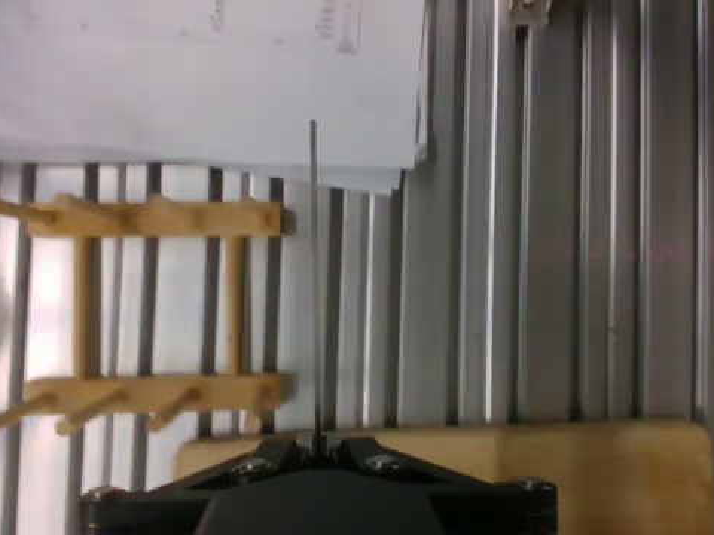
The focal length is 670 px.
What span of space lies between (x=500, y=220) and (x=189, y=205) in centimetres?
13.9

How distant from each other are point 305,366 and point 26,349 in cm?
12.7

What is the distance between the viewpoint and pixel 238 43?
0.980ft

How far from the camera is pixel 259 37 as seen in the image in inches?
11.77

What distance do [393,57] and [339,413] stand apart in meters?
0.162

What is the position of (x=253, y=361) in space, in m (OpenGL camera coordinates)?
(-0.047, -0.043, -0.303)

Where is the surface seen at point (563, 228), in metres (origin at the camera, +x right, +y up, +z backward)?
(0.092, 0.018, -0.305)

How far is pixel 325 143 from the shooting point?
0.300m

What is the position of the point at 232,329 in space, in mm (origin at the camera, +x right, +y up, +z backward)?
(-56, -28, -298)

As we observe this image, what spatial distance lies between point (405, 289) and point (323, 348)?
0.150 feet

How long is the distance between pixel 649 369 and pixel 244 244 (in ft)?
0.625

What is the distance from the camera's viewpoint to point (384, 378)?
305 mm

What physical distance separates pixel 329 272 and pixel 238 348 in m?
0.053

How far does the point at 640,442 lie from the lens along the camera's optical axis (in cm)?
28.8

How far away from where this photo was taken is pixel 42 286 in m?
0.300

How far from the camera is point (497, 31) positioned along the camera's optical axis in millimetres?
299

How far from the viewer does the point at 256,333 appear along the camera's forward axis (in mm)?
303

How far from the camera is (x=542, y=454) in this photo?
28.6 centimetres
